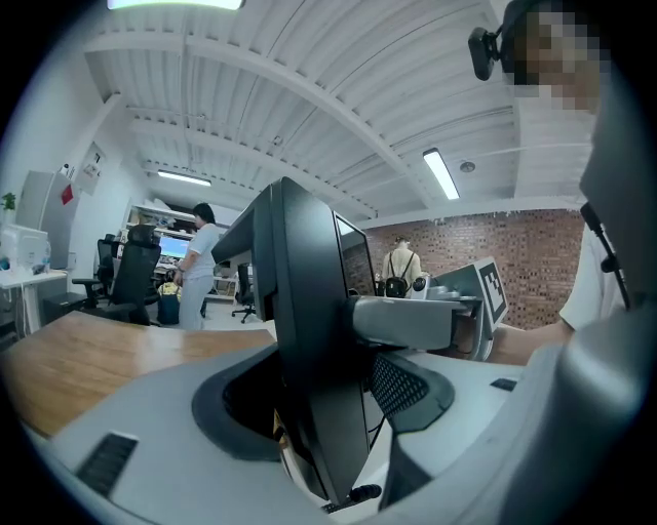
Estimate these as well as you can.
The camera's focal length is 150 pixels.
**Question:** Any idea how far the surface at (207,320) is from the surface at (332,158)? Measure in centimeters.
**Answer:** ~333 centimeters

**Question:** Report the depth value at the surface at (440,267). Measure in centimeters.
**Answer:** ~253 centimeters

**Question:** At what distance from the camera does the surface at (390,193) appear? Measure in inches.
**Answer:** ~118 inches

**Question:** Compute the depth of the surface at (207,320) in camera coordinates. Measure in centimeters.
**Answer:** ~204 centimeters

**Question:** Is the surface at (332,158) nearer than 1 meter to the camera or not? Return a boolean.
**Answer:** False

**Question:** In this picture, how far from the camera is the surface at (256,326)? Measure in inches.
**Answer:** ~91 inches

